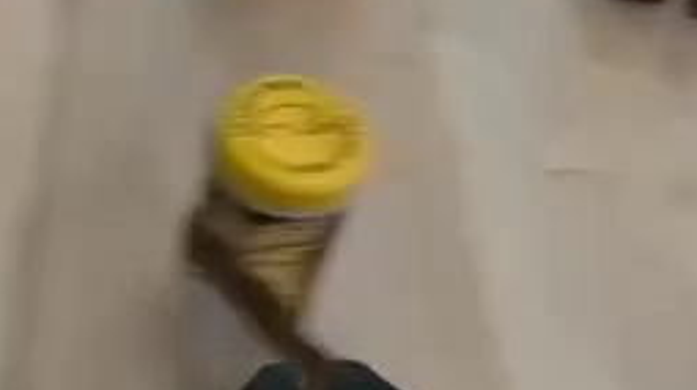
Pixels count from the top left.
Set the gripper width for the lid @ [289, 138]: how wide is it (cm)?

approx. 4.6 centimeters

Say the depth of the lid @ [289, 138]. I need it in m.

approx. 0.268 meters

